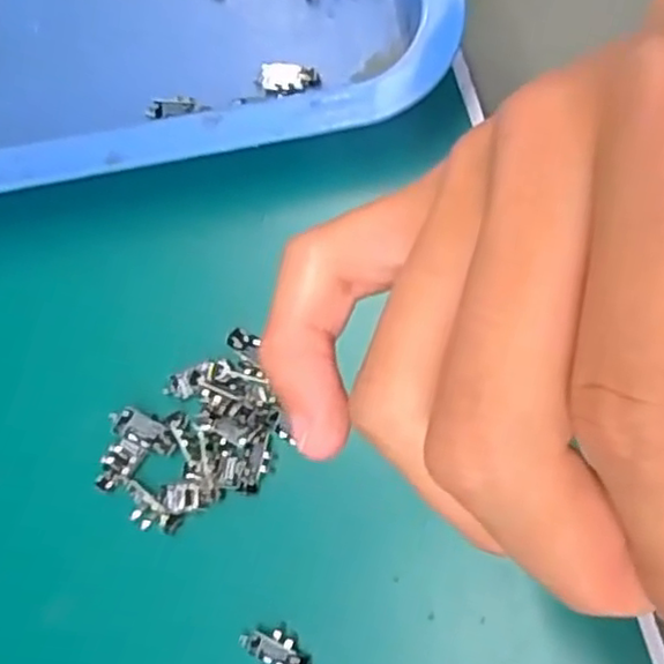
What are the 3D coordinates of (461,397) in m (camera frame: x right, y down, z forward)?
(0.018, 0.009, 0.101)

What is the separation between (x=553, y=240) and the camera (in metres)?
0.100

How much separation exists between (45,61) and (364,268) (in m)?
0.261

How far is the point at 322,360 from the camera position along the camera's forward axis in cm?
14.0

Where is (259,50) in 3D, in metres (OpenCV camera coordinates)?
(-0.027, -0.122, 0.327)

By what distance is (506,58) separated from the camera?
1039mm

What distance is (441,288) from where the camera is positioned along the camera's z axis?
0.120 meters

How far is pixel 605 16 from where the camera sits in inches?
40.39

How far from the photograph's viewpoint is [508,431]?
0.322ft

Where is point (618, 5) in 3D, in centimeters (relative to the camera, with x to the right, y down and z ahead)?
(42.7, -48.8, 101.4)

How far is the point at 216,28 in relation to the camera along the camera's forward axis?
1.098 feet

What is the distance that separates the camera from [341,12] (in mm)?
324

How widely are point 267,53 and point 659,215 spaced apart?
270 millimetres

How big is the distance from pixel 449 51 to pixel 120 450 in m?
0.200

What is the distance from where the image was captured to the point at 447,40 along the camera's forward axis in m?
0.277
